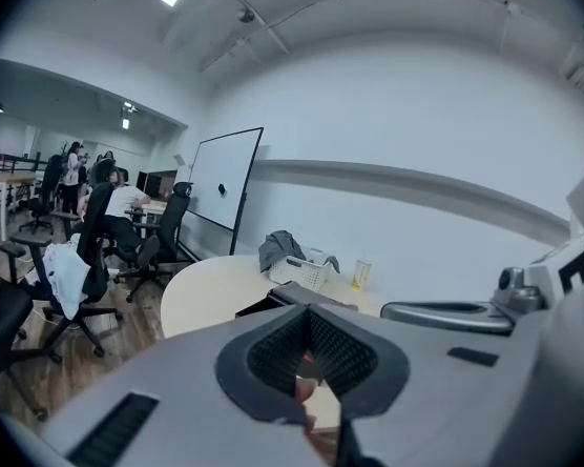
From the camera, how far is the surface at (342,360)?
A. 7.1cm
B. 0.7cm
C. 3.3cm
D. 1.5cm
A
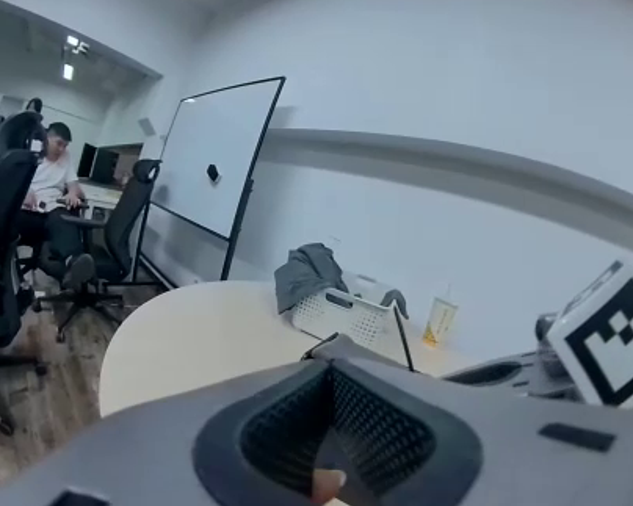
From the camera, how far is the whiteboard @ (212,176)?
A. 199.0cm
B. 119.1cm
B
